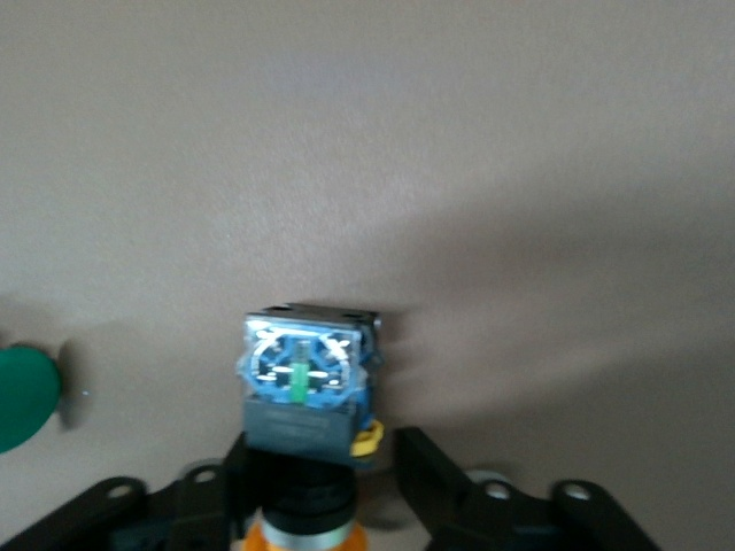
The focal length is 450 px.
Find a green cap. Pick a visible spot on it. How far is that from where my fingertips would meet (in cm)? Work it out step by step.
Where the fingertips would meet: pixel (341, 439), depth ≈ 16.4 cm
Green cap: pixel (29, 373), depth ≈ 16.1 cm
Forward = object depth - fingertip depth = 16.1 - 16.4 = -0.3 cm
Right of the fingertips ≈ -11.4 cm
Down from the fingertips ≈ -2.5 cm
Straight-line distance = √(forward² + right² + down²) = √((-0.3)² + (-11.4)² + (-2.5)²) = 11.7 cm
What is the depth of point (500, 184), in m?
0.133
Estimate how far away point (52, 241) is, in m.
0.170
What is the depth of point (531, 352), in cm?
13.6
